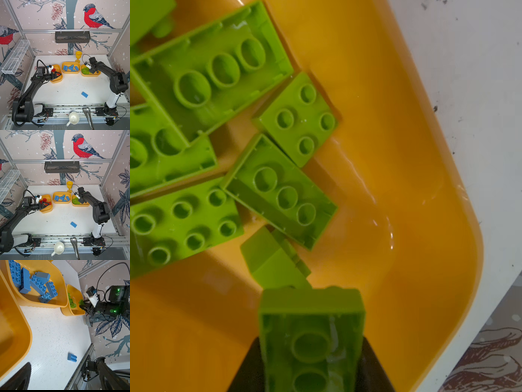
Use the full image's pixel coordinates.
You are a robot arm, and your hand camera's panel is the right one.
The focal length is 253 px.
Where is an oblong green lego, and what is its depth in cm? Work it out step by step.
Location: (311, 364)
Edge pixels: (263, 359), (359, 359)
Size in pixels = 359 - 263 = 96 px
True size ~ 2.9 cm
Depth = focal length * true size / size in pixels = 253 * 2.9 / 96 = 7.6 cm
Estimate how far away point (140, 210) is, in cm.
11.2
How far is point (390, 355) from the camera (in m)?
0.171
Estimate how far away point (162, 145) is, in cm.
10.9
